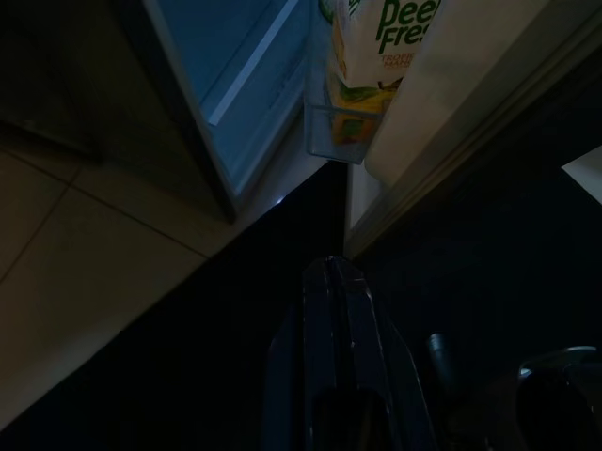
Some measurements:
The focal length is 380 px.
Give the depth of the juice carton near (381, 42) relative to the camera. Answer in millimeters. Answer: Depth: 229 millimeters.
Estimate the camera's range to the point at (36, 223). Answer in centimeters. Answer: Around 69.6 centimeters.
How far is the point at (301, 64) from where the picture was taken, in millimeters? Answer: Looks like 636 millimeters.
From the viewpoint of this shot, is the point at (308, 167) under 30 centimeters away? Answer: Nope.
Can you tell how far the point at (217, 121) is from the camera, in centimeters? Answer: 44.0 centimeters or so.
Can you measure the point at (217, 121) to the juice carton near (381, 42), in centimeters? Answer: About 25.9 centimeters apart.
